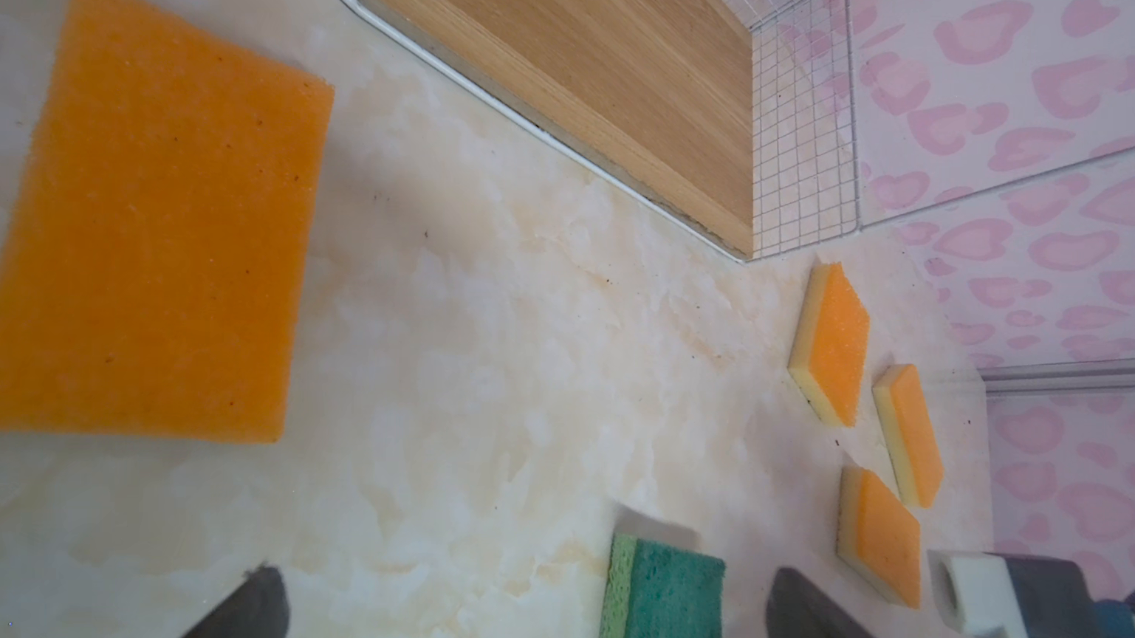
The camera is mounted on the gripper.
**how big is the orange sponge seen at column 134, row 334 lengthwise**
Approximately 11 centimeters

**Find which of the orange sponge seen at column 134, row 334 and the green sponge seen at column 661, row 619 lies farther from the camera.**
The green sponge

